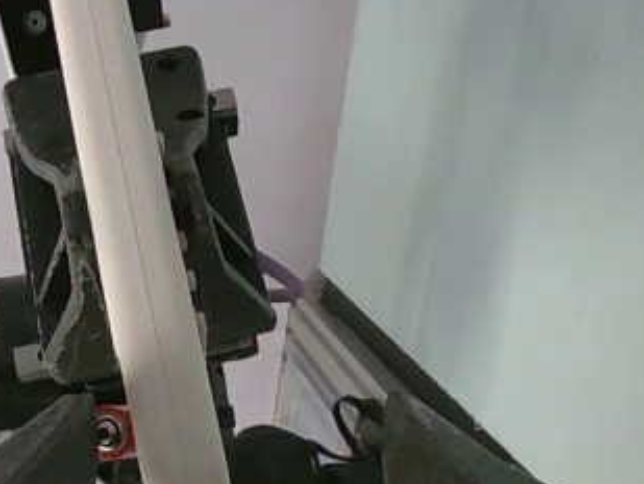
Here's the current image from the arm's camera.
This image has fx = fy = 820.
If you measured from the camera, would point (469, 280) or point (267, 324) be closer? Point (267, 324), by the look of it.
which is nearer, point (117, 122) or point (563, 457) Point (117, 122), I think.
Relative to the camera, is point (578, 482) farther off than point (265, 26)? Answer yes or no. no
depth of point (617, 426)
Use cm. That's 39.0cm.
I want to know how far point (578, 482) is from point (117, 122). Use cm. It's about 33.2cm.
I'd like to know the distance between point (617, 426) and point (563, 457). Use cm. Approximately 4.5cm.
